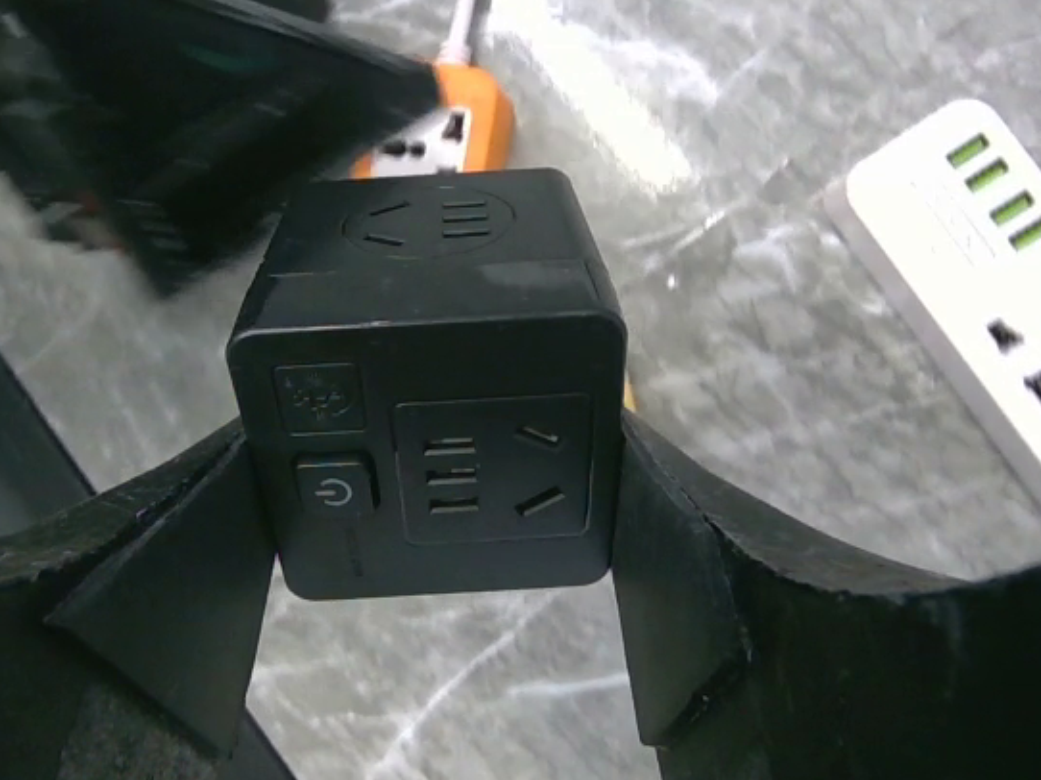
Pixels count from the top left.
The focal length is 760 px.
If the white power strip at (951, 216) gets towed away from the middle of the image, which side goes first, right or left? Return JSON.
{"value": "right"}
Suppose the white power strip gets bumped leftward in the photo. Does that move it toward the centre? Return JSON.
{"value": "yes"}
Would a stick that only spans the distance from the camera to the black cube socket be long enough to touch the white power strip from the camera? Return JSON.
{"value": "no"}
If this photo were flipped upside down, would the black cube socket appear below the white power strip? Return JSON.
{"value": "no"}
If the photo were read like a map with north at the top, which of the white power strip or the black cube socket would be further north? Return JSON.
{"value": "the white power strip"}
